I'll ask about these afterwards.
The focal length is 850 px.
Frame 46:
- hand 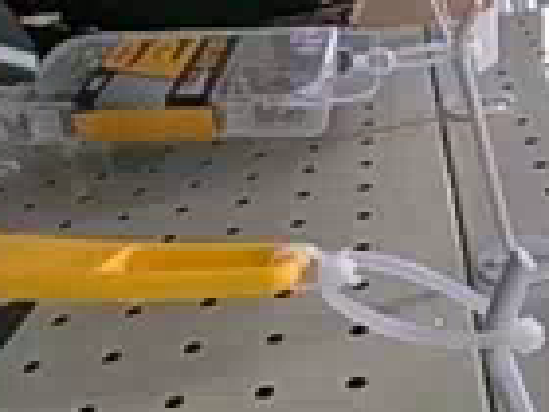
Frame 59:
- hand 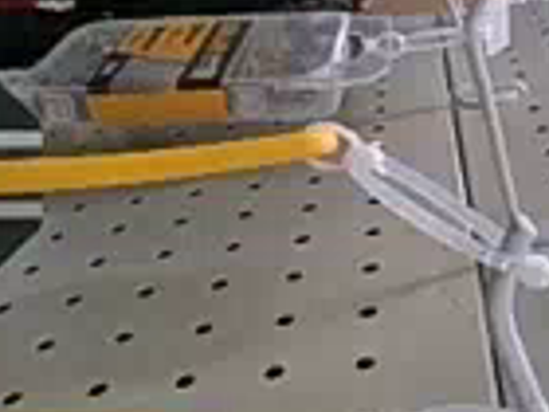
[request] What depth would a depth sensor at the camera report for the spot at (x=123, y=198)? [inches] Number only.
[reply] 16.8
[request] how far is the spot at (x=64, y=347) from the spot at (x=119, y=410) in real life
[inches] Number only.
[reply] 1.9
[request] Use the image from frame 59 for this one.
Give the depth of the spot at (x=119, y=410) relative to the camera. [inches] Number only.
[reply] 10.8
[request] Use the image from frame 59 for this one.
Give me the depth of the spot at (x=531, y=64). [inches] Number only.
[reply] 19.7
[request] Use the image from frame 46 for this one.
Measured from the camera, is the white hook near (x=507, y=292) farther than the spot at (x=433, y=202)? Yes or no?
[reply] no
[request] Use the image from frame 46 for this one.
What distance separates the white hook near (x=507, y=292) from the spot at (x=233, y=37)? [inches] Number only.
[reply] 7.5
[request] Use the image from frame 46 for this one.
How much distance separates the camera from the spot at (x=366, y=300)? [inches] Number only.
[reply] 12.1
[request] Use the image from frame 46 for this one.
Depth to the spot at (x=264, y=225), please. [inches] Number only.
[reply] 15.0
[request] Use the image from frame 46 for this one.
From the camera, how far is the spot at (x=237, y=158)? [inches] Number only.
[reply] 18.1
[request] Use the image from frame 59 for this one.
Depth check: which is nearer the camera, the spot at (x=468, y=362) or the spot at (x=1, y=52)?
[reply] spot at (x=468, y=362)
